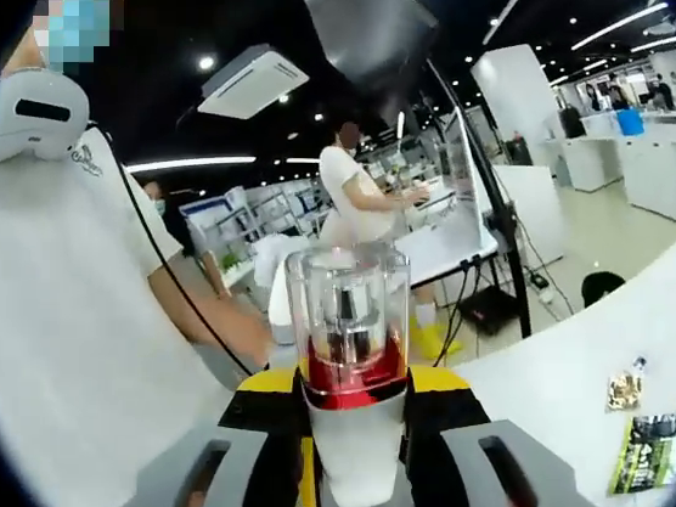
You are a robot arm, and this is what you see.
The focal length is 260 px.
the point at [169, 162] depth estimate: 2900 millimetres
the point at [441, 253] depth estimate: 482 millimetres
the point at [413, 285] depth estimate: 451 millimetres
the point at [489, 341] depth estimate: 1255 millimetres
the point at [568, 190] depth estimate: 2487 millimetres
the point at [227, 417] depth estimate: 65 millimetres
